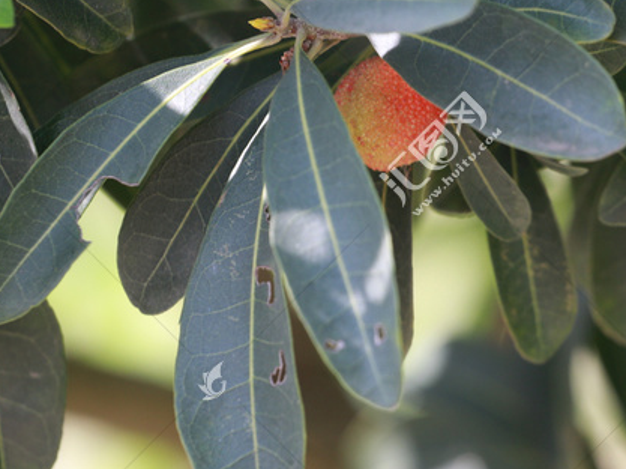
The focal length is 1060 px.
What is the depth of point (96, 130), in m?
0.19
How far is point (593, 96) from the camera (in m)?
0.17
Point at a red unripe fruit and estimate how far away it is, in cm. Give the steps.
Pixel: (383, 113)
Opposite edges: (359, 63), (407, 163)
Apparent span = √((407 − 359)² + (163 − 63)²) = 111 px
Real span ≈ 2.1 cm
Distance = focal length × real span / apparent span = 1060 × 2.1 / 111 = 20.1 cm
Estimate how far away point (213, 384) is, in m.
0.19
